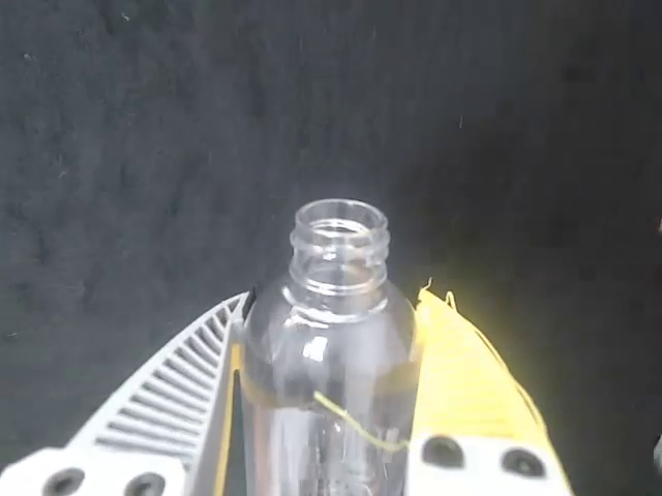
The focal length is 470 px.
How far are the spot at pixel <327, 49> and the black cloth-covered tabletop at <155, 123> from each other?
Approximately 7.8cm.
How far is the spot at pixel <327, 49> from me, looking through this camera?
Approximately 18.8cm.
Estimate the real-world distance between the spot at pixel <380, 36> and the spot at pixel <168, 188>.
Approximately 10.7cm.
Tell me the distance from the camera to the black cloth-covered tabletop at <155, 123>.
Approximately 19.8cm.
Estimate the distance from the camera to the spot at pixel <605, 255>.
Approximately 19.2cm.
Tell me the distance from the viewpoint to the spot at pixel <423, 217>.
Approximately 19.6cm.
The spot at pixel <530, 74> is less than 10cm from camera, true?
Nope.
How far into the scene is the spot at pixel <168, 188>, counting from the camera?
Approximately 20.2cm.
